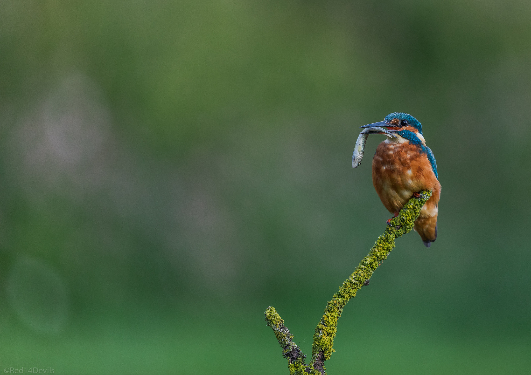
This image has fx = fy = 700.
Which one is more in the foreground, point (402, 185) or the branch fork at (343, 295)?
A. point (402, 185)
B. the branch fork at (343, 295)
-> B
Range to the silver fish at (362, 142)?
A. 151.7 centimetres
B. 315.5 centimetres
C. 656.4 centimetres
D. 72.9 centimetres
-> D
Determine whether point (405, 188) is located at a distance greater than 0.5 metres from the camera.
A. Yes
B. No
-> A
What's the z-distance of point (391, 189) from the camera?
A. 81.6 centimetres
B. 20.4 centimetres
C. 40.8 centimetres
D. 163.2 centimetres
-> A
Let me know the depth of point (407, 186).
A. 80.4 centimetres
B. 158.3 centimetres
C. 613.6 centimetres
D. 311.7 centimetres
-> A
